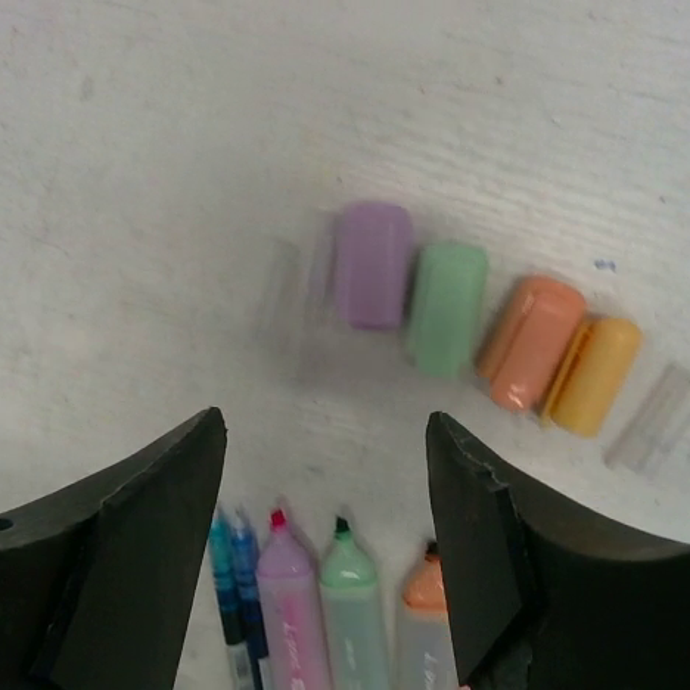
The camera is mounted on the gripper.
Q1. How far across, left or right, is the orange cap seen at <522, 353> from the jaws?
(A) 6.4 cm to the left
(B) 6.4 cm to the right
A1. (B) 6.4 cm to the right

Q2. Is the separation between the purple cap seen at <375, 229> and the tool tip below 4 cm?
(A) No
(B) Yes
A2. (A) No

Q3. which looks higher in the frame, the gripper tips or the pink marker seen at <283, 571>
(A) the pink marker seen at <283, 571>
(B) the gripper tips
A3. (B) the gripper tips

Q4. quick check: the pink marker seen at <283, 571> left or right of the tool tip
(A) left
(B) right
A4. (A) left

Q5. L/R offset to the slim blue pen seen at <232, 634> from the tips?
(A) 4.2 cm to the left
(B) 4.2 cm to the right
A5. (A) 4.2 cm to the left

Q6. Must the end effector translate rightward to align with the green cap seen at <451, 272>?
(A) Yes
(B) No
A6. (A) Yes

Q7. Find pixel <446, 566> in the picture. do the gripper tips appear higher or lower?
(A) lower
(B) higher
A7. (B) higher

